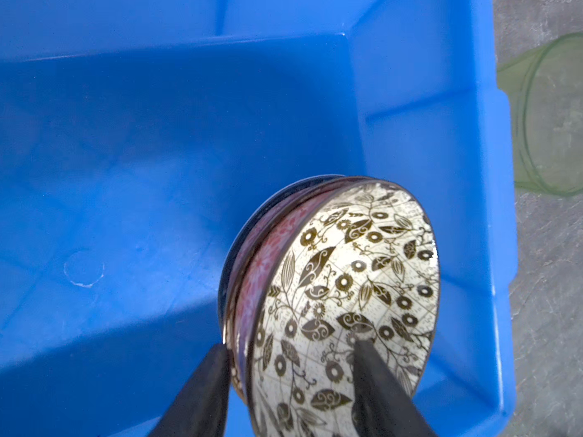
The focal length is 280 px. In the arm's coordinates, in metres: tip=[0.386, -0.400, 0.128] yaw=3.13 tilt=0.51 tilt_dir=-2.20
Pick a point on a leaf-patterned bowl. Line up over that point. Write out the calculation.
Leaf-patterned bowl: at (332, 280)
Where the gripper would land: (236, 269)
Offset right in the image: about 0.047 m
Offset up in the image: about 0.005 m (measured in the arm's xy plane; from this camera angle, the point appears below the landing spot)
Image right, in the arm's axes = (cos(yaw), sin(yaw)) = (cos(3.13), sin(3.13)) = (-1.000, 0.012)
Image up, in the arm's axes = (-sin(yaw), cos(yaw)) = (-0.012, -1.000)
Move = offset right * image right + offset up * image up = 0.047 * (-1.000, 0.012) + 0.005 * (-0.012, -1.000) = (-0.047, -0.004) m
New position = tip + move = (0.386, -0.400) + (-0.047, -0.004) = (0.339, -0.404) m
Length of the move = sqrt((-0.047)^2 + (-0.004)^2) = 0.047 m
Already lined up (within 0.02 m)? 0.047 >= 0.02, so no
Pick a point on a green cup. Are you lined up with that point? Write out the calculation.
Green cup: at (559, 83)
Where the gripper would land: (236, 269)
Offset right in the image: about 0.157 m
Offset up in the image: about 0.106 m
Image right, in the arm's axes = (cos(yaw), sin(yaw)) = (cos(3.13), sin(3.13)) = (-1.000, 0.012)
Image up, in the arm's axes = (-sin(yaw), cos(yaw)) = (-0.012, -1.000)
Move = offset right * image right + offset up * image up = 0.157 * (-1.000, 0.012) + 0.106 * (-0.012, -1.000) = (-0.158, -0.104) m
New position = tip + move = (0.386, -0.400) + (-0.158, -0.104) = (0.228, -0.504) m
Length of the move = sqrt((-0.158)^2 + (-0.104)^2) = 0.189 m
Lined up (within 0.02 m)? 0.189 >= 0.02, so no
